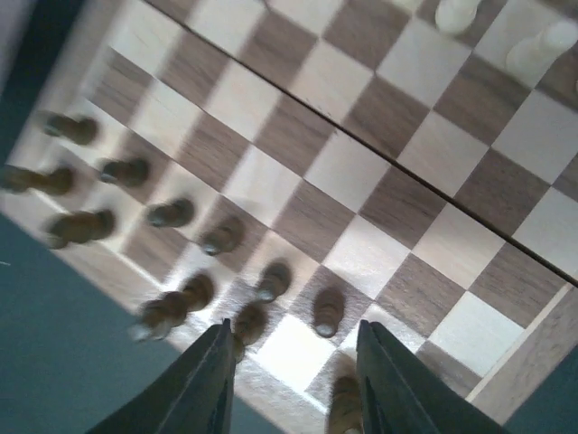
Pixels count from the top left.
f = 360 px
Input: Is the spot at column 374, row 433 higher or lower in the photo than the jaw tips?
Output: lower
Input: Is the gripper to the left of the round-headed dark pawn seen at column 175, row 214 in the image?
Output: no
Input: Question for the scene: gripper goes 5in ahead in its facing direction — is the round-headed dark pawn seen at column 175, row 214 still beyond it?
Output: no
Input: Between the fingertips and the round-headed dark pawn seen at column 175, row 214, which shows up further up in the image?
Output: the round-headed dark pawn seen at column 175, row 214
